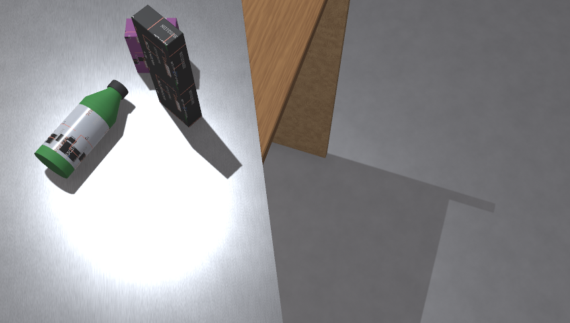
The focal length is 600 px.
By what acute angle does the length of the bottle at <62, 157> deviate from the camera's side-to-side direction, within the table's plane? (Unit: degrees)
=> 58 deg
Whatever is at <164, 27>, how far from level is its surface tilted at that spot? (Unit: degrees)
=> 0 deg
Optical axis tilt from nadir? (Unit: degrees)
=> 26 deg
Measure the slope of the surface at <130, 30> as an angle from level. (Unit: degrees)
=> 0 deg
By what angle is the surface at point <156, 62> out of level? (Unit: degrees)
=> 90 deg
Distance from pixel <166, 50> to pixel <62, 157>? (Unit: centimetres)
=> 23 cm
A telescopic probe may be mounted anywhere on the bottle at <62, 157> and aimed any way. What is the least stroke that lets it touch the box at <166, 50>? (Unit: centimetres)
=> 4 cm
